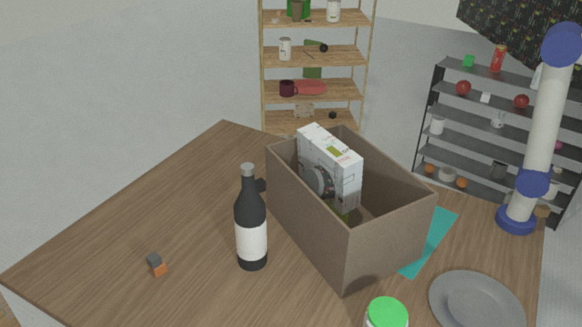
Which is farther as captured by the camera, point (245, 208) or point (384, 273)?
point (384, 273)

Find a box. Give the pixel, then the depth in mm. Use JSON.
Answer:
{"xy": [334, 162], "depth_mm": 1015}

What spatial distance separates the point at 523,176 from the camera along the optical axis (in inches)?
43.22

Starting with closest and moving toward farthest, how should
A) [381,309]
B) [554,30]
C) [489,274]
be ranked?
[381,309] → [554,30] → [489,274]

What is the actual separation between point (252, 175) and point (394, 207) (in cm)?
43.1

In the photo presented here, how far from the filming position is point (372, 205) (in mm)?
1227

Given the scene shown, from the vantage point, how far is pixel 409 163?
2774 mm

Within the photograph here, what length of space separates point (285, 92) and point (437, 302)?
5.661ft

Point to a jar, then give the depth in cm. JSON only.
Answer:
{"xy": [384, 325], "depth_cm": 82.2}

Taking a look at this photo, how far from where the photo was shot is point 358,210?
4.126 ft

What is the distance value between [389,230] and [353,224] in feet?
0.860

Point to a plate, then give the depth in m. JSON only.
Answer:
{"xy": [477, 309], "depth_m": 0.980}

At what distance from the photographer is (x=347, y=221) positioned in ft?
3.998

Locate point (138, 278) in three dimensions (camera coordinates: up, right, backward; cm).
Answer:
(-28.4, -37.6, -104.7)

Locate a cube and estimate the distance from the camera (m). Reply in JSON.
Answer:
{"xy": [153, 260], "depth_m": 1.020}

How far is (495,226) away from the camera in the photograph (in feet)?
3.987

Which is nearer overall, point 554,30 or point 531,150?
point 554,30

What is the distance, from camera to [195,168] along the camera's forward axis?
142.9 centimetres

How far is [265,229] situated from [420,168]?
1.927 m

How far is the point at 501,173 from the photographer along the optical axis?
238.0 centimetres

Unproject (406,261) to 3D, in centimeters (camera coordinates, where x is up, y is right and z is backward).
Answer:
(-24.9, 29.5, -107.5)
